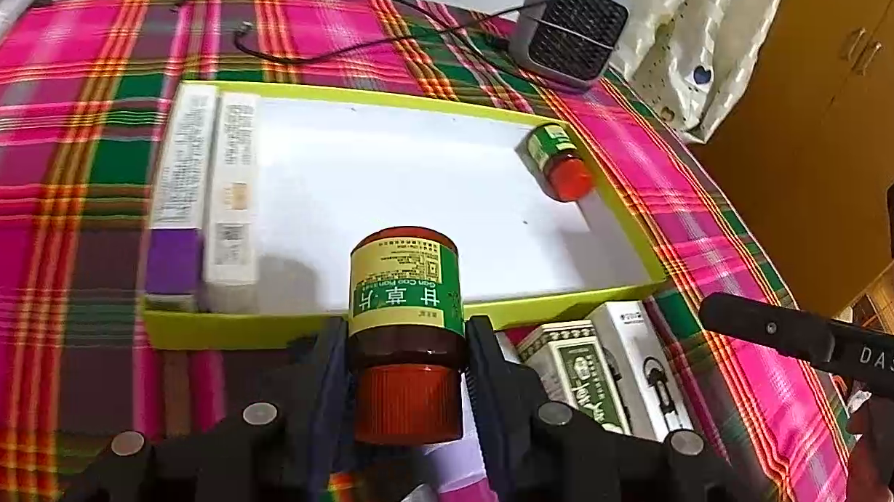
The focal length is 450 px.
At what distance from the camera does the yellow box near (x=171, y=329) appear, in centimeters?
About 15.1 cm from the camera.
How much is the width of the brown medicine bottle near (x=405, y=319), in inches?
It measures about 1.2 in.
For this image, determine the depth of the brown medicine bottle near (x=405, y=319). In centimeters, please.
It's 10.8 cm away.
